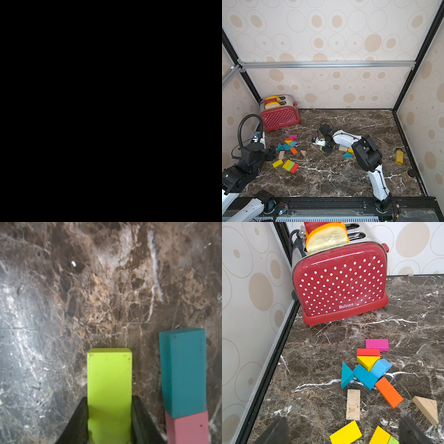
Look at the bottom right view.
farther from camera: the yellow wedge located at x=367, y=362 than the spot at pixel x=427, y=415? Yep.
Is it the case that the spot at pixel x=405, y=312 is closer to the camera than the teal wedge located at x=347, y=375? Nope.
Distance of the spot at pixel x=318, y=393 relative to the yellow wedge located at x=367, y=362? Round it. Roughly 14 centimeters.
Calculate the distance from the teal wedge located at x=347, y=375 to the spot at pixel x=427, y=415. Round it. Roughly 18 centimeters.
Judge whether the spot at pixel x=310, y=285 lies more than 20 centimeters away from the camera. Yep.
